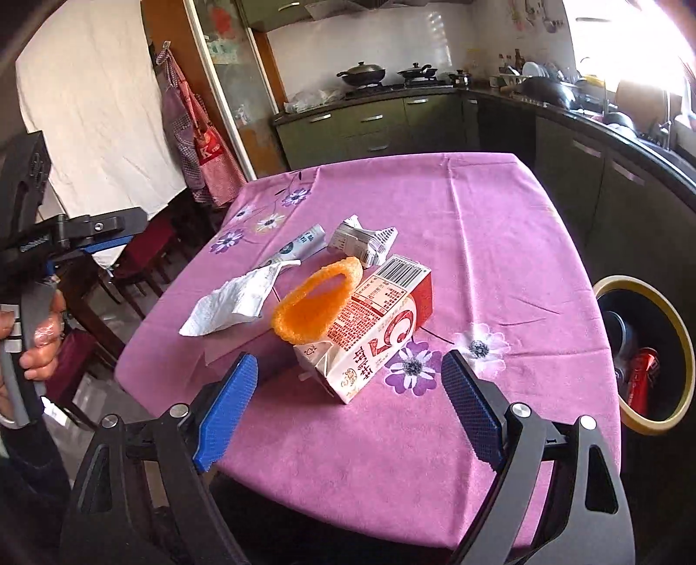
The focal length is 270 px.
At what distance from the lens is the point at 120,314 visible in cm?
178.7

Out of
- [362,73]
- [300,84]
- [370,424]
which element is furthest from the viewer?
[300,84]

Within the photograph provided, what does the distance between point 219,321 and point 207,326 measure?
1.4 centimetres

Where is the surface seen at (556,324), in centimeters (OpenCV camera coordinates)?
(18.9, 3.3, 18.2)

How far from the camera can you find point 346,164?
0.513 meters

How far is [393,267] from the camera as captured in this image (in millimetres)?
207

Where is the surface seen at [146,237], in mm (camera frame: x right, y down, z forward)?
(-1223, -306, 1306)

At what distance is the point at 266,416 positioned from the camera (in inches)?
7.70

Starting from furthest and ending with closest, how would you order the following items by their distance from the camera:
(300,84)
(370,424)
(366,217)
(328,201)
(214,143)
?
(300,84) > (214,143) > (328,201) > (366,217) > (370,424)

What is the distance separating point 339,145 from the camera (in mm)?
1645

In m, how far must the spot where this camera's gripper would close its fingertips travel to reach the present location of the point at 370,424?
0.079

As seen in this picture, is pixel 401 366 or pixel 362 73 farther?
pixel 362 73

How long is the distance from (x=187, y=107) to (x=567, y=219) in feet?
5.635

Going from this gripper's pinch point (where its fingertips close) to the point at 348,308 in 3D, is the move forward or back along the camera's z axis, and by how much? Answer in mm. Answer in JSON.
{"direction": "forward", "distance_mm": 56}

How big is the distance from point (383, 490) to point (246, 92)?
180.8 centimetres

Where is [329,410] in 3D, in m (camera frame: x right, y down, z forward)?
(-0.012, 0.095, 0.189)

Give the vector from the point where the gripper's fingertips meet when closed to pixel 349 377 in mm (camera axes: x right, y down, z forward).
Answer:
(3, 26, 50)

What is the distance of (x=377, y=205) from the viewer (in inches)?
15.68

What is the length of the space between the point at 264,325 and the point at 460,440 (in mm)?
164

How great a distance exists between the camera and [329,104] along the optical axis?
4.961 ft

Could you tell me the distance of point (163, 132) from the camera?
3.077ft

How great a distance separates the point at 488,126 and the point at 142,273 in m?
2.152

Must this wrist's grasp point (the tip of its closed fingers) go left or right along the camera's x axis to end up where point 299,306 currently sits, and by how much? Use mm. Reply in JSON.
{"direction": "left", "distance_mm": 25}

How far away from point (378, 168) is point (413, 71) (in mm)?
1662

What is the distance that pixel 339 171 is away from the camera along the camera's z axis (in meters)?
0.509

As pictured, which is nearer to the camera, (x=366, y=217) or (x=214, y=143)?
(x=366, y=217)

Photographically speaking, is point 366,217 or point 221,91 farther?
point 221,91
